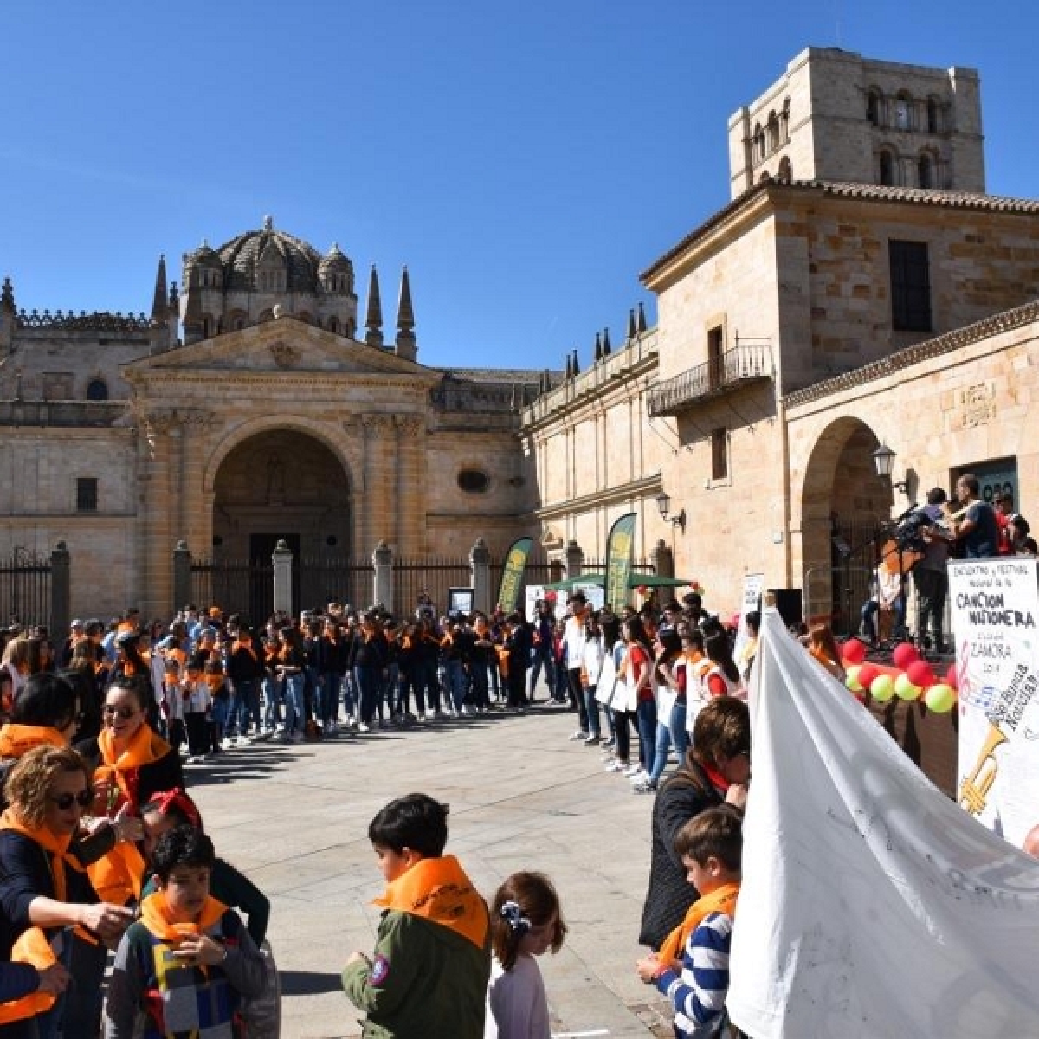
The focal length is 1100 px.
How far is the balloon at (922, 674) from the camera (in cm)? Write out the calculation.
Edges: (906, 674), (935, 674)
Actual span ≈ 20.7 cm
Apparent span = 935 - 906 = 29 px
Distance = focal length · actual span / apparent span = 1100 · 20.7 / 29 = 785.2 cm
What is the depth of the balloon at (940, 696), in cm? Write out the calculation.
Edges: (924, 698), (956, 698)
Actual span ≈ 21.7 cm
Apparent span = 956 - 924 = 32 px
Distance = focal length · actual span / apparent span = 1100 · 21.7 / 32 = 745.9 cm
